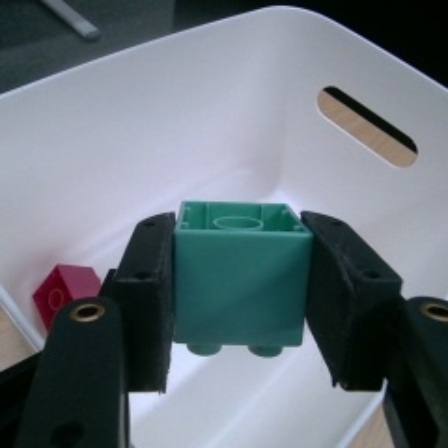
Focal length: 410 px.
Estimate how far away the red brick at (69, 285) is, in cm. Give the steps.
Physical size ≈ 4.2 cm
Opposite edges: (35, 309), (92, 269)
Size in the image = √((92 - 35)² + (309 - 269)²) = 70 px
Distance = focal length · physical size / size in the image = 410 · 4.2 / 70 = 24.6 cm
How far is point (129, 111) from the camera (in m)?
0.23
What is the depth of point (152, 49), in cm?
21.3
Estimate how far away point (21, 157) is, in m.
0.19
